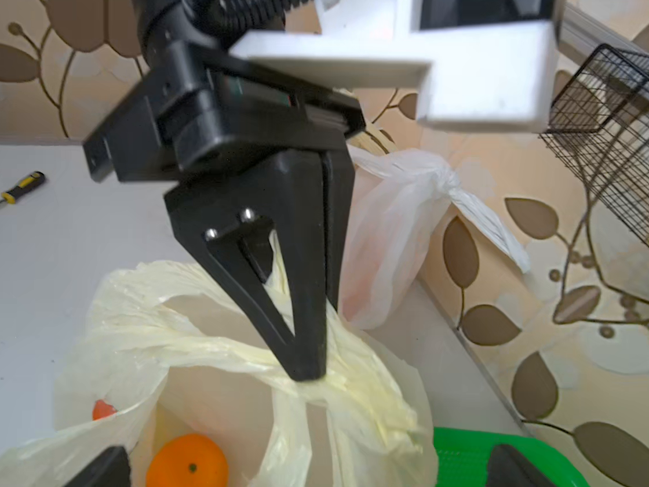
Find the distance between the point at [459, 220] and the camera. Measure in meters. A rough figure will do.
I'd say 0.69 m.

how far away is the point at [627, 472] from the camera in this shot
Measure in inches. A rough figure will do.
21 in from the camera.

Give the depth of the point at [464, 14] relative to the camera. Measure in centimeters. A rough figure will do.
About 10 cm.

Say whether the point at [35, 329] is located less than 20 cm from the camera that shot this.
No.

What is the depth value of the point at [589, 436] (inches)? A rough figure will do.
Roughly 22 in.

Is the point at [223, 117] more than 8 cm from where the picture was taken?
Yes.

